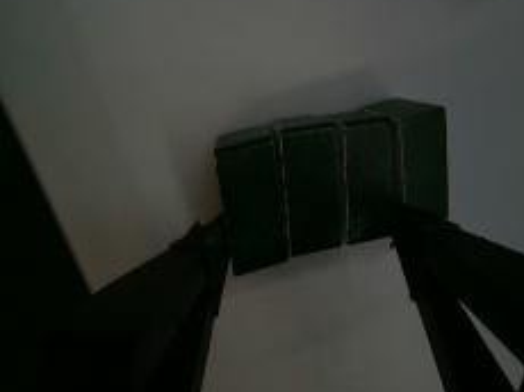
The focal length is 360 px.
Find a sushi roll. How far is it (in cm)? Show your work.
Position in the image: (338, 185)
Edges: (285, 188), (340, 188)
Apparent size = 340 - 285 = 55 px
Real size ≈ 2.2 cm
Distance = focal length * real size / apparent size = 360 * 2.2 / 55 = 14.4 cm
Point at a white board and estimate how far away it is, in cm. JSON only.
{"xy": [206, 30], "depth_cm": 16.5}
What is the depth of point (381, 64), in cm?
18.9
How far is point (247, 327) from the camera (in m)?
0.189
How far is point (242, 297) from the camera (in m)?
0.186
